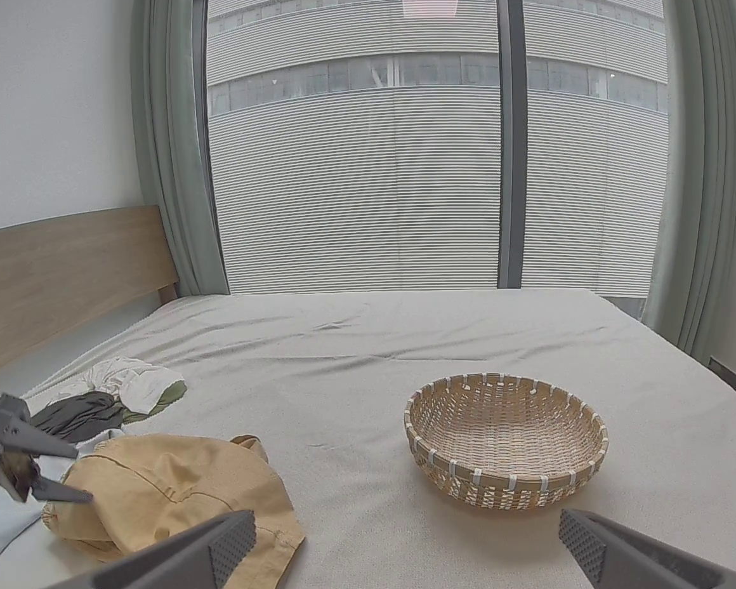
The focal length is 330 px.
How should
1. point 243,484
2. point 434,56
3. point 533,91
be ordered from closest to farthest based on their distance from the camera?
1. point 243,484
2. point 533,91
3. point 434,56

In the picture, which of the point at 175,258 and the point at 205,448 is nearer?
the point at 205,448

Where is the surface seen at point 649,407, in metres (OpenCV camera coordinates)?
(0.524, 0.195, 0.457)

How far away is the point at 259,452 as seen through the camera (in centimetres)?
42.6

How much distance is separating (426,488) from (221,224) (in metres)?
1.578

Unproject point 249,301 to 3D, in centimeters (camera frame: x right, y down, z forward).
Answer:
(-50.2, 2.3, 138.1)

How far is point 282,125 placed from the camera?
1453mm

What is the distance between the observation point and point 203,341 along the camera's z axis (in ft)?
3.157

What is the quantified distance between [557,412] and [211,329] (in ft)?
3.410

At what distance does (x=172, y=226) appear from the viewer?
146.6 cm

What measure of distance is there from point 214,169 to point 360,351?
1288 millimetres

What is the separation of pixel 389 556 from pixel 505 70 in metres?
1.628

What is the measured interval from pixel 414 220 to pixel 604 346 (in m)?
0.968

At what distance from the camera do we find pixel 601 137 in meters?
1.146

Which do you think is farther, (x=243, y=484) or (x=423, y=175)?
(x=423, y=175)

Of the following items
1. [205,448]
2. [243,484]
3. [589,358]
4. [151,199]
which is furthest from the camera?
[151,199]

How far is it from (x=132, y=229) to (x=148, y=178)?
296 millimetres

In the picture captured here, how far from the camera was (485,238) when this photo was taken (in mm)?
1444

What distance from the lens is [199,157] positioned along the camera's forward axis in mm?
1404

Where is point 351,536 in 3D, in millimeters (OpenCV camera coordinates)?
(-25, 274, 317)

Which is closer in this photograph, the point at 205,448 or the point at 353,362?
the point at 205,448

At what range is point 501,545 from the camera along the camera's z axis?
0.274 meters

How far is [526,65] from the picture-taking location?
45.06 inches
